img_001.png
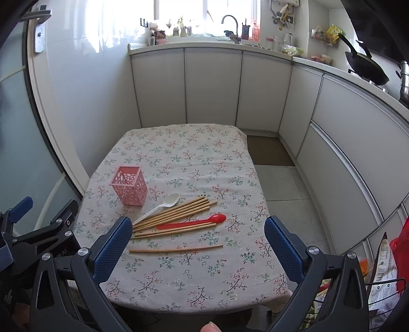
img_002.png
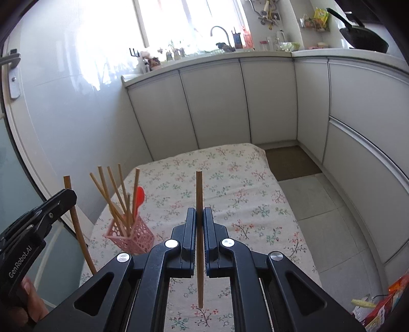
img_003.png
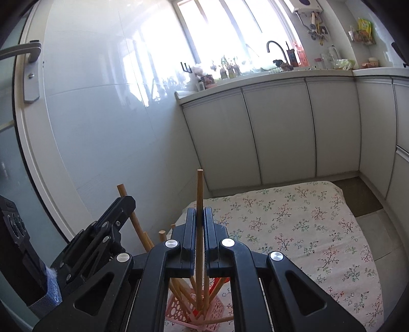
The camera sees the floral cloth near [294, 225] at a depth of 374 millimeters.
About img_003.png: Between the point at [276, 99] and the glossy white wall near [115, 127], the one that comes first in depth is the glossy white wall near [115, 127].
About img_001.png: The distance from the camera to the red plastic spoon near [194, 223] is 410 millimeters.
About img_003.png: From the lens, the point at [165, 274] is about 65 millimeters away.
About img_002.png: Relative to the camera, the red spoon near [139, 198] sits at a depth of 326 millimeters.
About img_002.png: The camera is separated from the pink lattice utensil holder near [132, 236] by 286 millimeters.
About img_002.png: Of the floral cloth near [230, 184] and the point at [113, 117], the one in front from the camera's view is the floral cloth near [230, 184].
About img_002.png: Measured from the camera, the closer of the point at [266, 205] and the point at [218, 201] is the point at [266, 205].
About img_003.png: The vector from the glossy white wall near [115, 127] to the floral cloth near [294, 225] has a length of 675 millimeters.
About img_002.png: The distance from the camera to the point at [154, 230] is 410 millimeters.
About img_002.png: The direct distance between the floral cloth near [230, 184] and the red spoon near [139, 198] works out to 295 millimeters.
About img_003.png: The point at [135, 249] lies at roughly 510 millimeters from the camera.
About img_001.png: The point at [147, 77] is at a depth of 979 millimeters.
